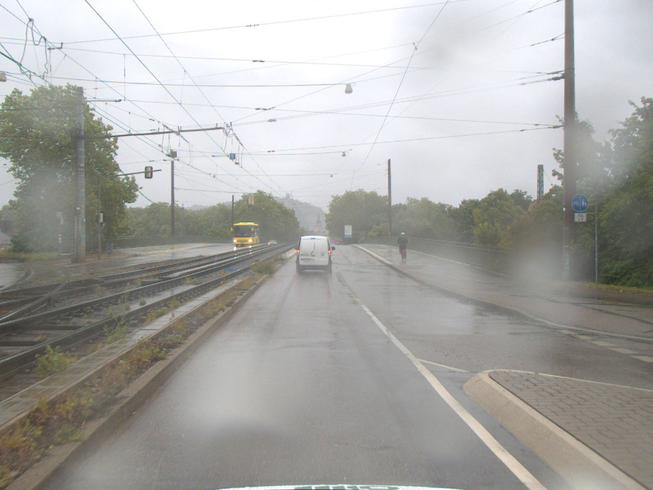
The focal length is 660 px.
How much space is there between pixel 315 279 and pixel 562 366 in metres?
22.7

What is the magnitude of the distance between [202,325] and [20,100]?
53.0m

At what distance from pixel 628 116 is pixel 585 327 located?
62.6 feet

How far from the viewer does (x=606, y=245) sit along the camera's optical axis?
26416 millimetres

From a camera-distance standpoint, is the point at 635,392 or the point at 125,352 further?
the point at 125,352

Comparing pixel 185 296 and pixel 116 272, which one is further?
pixel 116 272

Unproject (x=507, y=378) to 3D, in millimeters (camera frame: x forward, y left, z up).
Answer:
(7019, -1916, -1342)

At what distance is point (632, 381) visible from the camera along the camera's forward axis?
26.1ft

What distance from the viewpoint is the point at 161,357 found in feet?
26.0

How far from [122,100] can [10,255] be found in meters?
41.8

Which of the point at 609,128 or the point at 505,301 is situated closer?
the point at 505,301

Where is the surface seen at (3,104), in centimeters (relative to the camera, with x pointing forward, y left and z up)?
(5549, 2750, 1140)

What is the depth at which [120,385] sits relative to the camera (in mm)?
6319

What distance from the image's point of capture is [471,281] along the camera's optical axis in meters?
25.0

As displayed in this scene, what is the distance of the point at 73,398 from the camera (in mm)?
5606

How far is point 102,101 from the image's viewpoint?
2093 cm

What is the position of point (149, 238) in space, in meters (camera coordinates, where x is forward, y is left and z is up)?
(77.79, 21.07, 0.74)

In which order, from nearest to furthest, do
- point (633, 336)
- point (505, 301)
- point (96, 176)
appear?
point (633, 336)
point (505, 301)
point (96, 176)

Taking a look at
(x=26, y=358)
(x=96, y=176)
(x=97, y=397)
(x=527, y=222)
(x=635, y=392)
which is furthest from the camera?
(x=96, y=176)

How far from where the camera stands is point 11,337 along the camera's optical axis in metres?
10.3

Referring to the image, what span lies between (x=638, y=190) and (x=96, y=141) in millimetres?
46973

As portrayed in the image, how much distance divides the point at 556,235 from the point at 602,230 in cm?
241

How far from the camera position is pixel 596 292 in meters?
20.1
